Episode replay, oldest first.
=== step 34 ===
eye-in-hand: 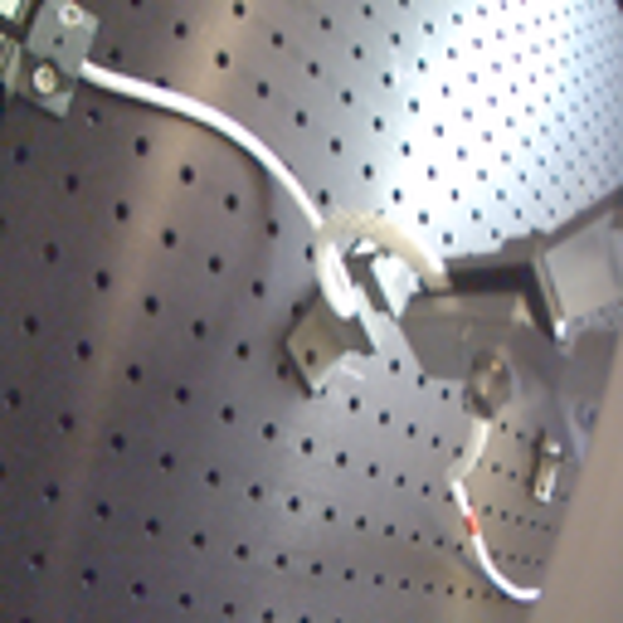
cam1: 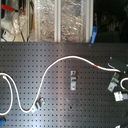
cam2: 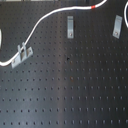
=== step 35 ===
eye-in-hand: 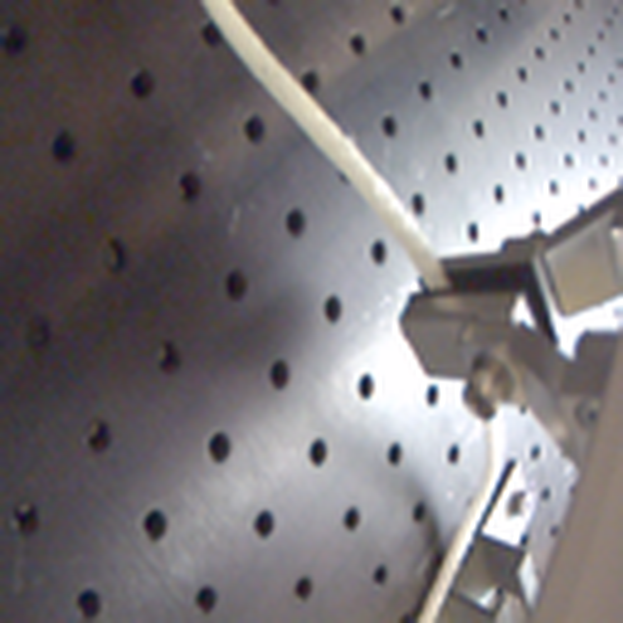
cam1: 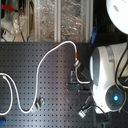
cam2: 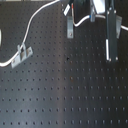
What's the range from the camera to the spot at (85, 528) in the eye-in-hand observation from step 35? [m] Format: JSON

{"result_m": 0.119}

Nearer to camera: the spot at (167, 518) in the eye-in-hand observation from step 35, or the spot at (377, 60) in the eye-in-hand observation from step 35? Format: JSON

{"result": "spot at (167, 518) in the eye-in-hand observation from step 35"}

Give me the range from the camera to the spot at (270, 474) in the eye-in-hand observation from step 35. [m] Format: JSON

{"result_m": 0.152}

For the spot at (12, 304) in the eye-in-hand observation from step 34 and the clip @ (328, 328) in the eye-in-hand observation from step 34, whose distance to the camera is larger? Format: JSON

{"result": "clip @ (328, 328) in the eye-in-hand observation from step 34"}

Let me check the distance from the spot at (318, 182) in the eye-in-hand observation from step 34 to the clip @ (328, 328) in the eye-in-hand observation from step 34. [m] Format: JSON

{"result_m": 0.060}

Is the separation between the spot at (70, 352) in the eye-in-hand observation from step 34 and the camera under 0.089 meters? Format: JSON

{"result": false}

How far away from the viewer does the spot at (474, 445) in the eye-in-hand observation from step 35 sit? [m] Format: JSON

{"result_m": 0.213}

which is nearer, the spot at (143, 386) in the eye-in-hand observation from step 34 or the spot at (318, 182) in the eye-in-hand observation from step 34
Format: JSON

{"result": "spot at (143, 386) in the eye-in-hand observation from step 34"}

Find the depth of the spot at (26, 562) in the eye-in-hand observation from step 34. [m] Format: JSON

{"result_m": 0.189}

